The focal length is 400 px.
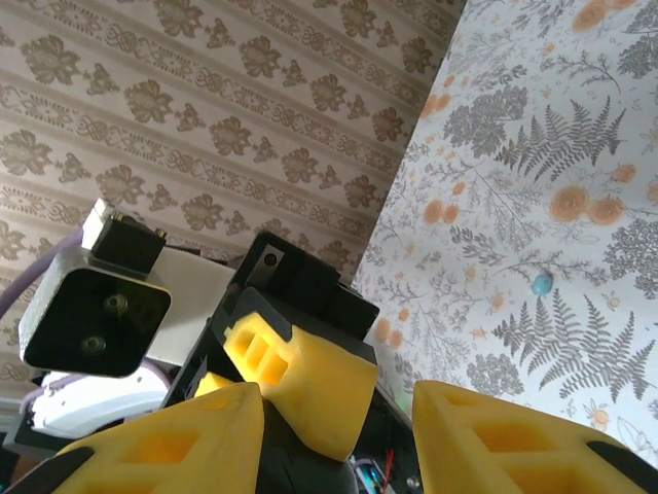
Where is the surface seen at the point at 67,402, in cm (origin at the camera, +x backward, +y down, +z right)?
(-36.0, 14.1, -24.0)

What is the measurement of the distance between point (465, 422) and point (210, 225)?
0.696m

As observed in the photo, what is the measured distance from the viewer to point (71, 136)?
60.6cm

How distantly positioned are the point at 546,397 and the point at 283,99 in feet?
1.958

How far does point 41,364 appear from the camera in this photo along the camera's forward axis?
14.1cm

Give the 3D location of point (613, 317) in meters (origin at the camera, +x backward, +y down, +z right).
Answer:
(-0.355, 0.063, 0.251)

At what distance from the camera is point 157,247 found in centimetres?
16.3

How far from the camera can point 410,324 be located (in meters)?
0.589

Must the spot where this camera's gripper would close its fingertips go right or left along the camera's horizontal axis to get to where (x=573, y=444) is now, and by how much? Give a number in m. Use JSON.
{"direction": "right", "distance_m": 0.036}

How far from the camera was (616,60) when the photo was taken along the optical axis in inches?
16.75

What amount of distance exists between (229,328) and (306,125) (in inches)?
25.00

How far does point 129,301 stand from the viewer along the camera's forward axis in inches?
5.99

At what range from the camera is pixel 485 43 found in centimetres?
62.6

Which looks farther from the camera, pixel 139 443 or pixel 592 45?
pixel 592 45

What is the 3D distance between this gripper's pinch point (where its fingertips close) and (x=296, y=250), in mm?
101

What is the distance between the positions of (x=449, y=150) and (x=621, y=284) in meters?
0.336

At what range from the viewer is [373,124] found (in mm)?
782

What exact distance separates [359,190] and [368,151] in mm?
79

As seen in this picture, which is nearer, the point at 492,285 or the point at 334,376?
the point at 334,376

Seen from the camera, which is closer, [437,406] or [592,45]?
[437,406]

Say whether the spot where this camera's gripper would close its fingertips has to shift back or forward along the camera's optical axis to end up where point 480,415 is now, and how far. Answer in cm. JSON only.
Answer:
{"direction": "back", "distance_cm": 2.1}

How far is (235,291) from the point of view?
172mm

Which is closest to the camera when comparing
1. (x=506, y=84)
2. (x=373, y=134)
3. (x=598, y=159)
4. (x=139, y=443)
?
(x=139, y=443)

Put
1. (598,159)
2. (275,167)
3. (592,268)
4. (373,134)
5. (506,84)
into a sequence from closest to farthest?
(592,268)
(598,159)
(506,84)
(275,167)
(373,134)

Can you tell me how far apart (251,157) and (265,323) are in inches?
24.25

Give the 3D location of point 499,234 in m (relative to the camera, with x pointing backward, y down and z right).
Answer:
(-0.495, -0.016, 0.207)

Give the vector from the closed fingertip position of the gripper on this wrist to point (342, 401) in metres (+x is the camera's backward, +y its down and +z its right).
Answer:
(-0.018, 0.007, 0.002)
